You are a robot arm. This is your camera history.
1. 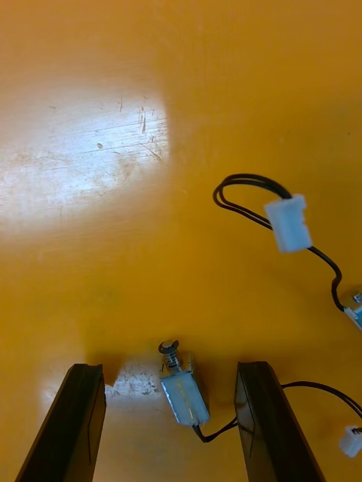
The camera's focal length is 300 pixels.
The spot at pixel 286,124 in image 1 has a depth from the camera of 8.6 cm.
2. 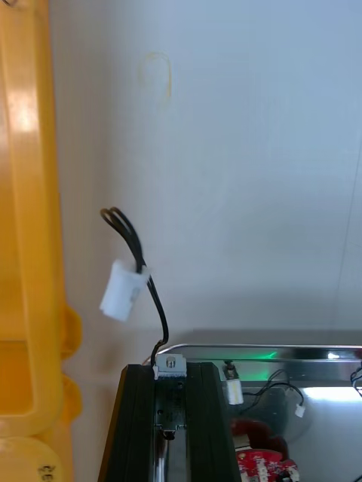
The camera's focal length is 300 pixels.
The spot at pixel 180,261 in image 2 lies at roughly 22.0 cm from the camera.
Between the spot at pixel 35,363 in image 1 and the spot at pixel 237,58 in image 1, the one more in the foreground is the spot at pixel 237,58 in image 1.
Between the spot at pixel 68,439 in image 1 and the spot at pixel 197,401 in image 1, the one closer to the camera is the spot at pixel 68,439 in image 1.
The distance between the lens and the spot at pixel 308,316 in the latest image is 23.3 cm.
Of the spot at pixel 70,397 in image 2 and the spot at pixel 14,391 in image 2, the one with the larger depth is the spot at pixel 70,397 in image 2.
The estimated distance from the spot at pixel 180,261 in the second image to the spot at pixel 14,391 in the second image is 13.4 cm.
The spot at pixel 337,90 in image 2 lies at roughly 19.8 cm from the camera.
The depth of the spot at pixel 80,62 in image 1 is 8.8 cm.
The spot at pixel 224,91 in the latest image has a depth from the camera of 19.6 cm.
